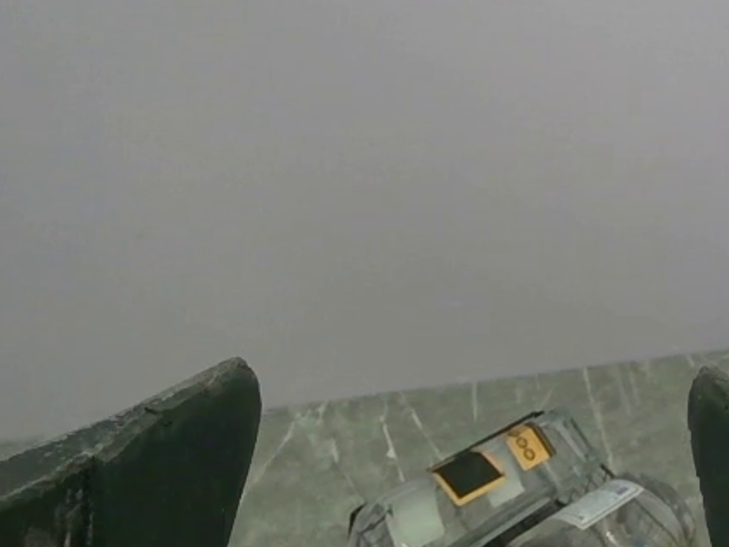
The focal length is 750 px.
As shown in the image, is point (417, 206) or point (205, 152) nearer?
point (205, 152)

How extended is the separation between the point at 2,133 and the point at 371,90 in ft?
0.955

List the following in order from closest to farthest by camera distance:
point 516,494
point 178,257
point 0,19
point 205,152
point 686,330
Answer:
point 516,494 < point 0,19 < point 205,152 < point 178,257 < point 686,330

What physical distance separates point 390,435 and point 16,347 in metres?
0.362

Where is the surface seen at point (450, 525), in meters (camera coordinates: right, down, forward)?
(0.060, 0.173, 0.505)

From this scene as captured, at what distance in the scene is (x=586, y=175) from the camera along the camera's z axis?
77.2cm

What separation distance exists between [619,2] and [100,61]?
44.8cm

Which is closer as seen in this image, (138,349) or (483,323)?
(138,349)

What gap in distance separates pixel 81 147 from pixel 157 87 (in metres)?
0.080

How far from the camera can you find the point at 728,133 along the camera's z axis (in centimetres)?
77.8

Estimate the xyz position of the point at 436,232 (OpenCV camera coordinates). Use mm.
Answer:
(77, -43, 770)

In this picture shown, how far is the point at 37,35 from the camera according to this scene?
601 millimetres

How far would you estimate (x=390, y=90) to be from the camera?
67.8 centimetres

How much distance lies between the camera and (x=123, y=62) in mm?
622

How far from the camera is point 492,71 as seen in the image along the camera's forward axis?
2.244 ft

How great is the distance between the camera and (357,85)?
0.669m

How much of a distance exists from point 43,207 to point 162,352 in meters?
0.179

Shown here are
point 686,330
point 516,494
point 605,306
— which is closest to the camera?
point 516,494

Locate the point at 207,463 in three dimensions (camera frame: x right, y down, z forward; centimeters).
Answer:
(-2.5, 3.1, 12.9)

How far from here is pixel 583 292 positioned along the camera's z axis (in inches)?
33.79

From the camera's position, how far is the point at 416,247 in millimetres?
775

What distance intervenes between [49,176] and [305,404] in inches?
13.49

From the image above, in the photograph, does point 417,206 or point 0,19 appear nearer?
point 0,19
